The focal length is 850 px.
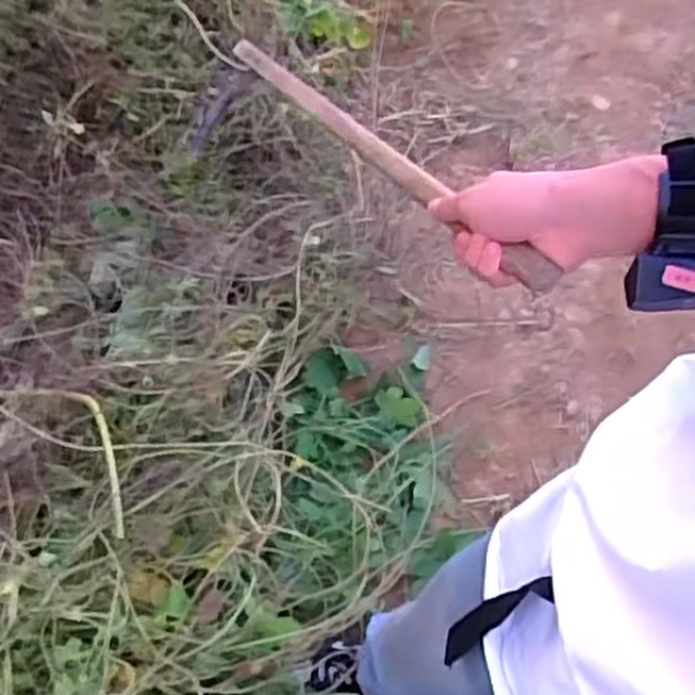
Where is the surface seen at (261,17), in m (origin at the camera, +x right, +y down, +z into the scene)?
(-0.166, -0.635, 1.645)

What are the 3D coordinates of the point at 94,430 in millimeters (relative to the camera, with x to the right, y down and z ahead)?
(-341, 112, 1141)

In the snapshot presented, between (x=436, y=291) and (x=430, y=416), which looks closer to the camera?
(x=430, y=416)

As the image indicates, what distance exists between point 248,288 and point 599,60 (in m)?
1.121

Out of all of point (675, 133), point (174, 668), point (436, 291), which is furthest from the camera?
point (675, 133)

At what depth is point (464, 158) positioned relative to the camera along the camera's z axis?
185.7 centimetres

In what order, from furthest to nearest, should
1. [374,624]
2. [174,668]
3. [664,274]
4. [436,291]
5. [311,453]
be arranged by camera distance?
[436,291], [311,453], [374,624], [174,668], [664,274]

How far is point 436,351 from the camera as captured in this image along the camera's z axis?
63.50 inches

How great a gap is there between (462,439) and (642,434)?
38.86 inches

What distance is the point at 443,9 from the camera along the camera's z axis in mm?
2041

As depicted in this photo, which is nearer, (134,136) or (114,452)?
(114,452)

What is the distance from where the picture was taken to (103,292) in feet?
4.484

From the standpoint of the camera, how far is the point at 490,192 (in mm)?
575

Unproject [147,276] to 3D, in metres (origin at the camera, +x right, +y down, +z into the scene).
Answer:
(-0.337, -0.120, 1.430)

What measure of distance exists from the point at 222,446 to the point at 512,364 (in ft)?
2.131

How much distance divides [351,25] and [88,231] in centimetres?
86.1

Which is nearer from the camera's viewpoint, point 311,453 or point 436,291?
point 311,453

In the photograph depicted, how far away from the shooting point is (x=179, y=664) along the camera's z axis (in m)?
1.085

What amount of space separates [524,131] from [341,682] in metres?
1.226

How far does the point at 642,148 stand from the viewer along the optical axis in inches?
74.87

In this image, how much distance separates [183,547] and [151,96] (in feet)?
2.541

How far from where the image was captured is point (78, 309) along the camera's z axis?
137.5cm

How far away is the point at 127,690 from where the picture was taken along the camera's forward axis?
1.053 m
